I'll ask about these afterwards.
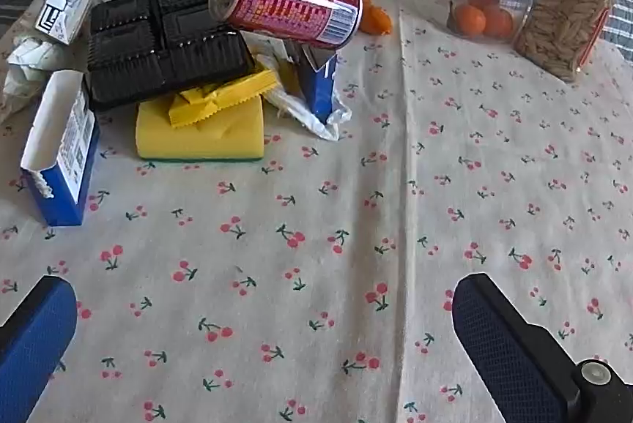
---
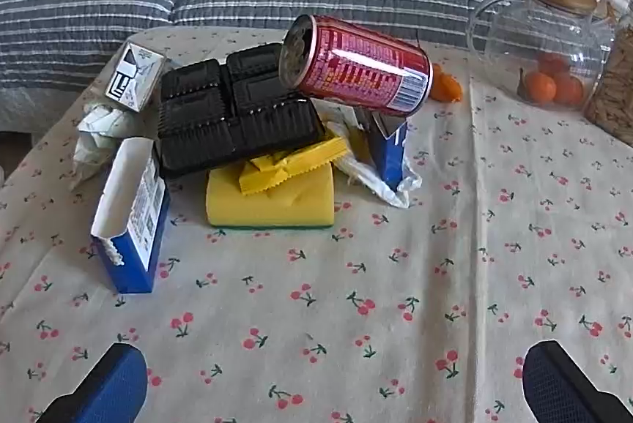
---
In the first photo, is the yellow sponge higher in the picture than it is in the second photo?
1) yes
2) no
1

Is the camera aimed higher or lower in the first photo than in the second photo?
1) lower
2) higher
1

